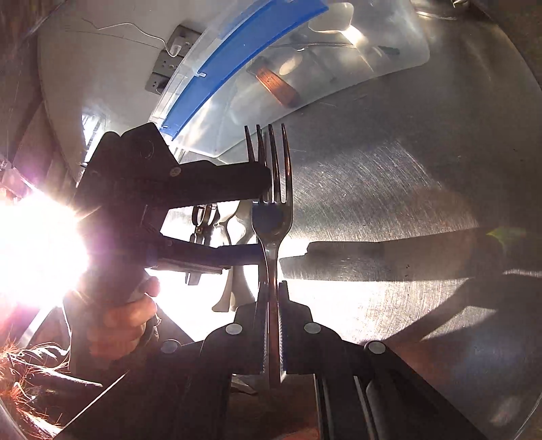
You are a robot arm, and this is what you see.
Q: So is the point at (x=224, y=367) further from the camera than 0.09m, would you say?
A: No.
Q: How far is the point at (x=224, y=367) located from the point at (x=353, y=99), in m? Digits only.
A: 0.241
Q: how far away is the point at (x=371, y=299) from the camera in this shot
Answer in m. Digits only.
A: 0.138
